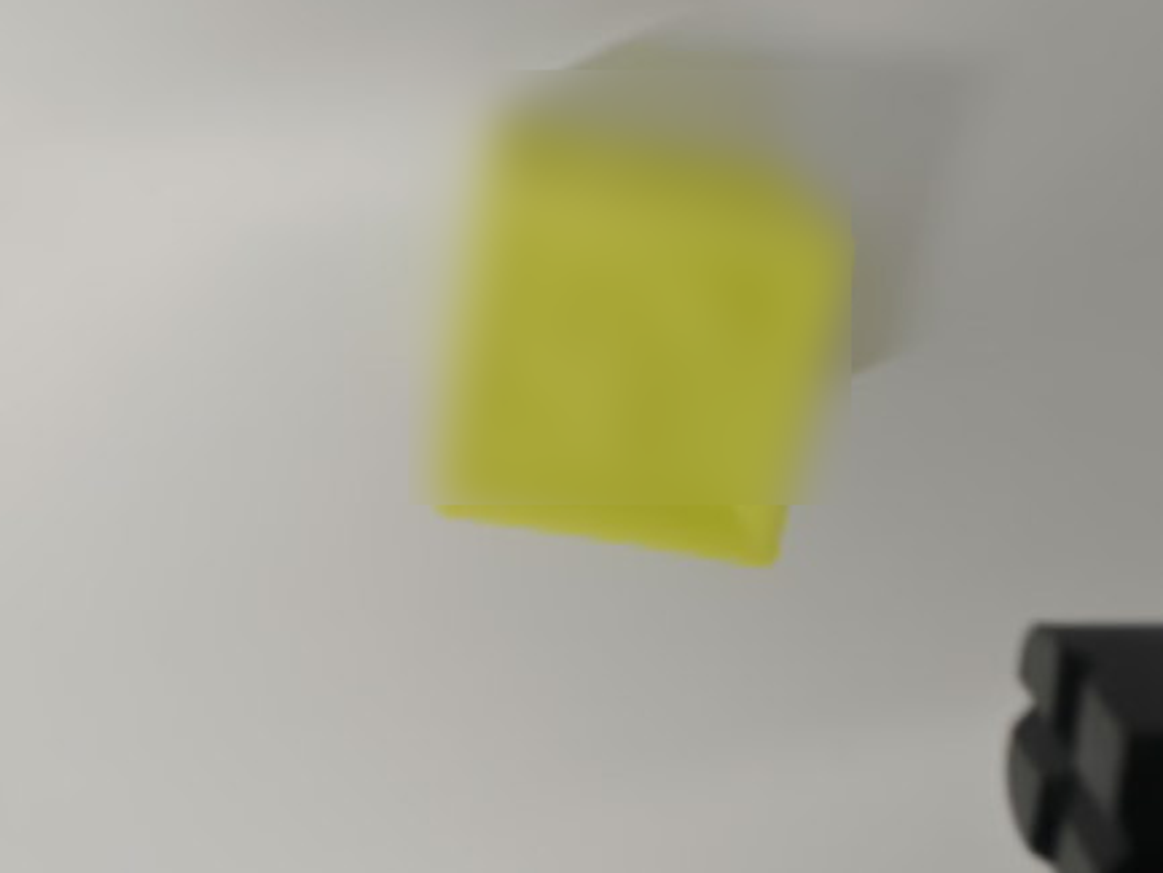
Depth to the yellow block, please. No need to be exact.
20 cm.

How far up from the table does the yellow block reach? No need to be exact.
It's 5 cm tall.

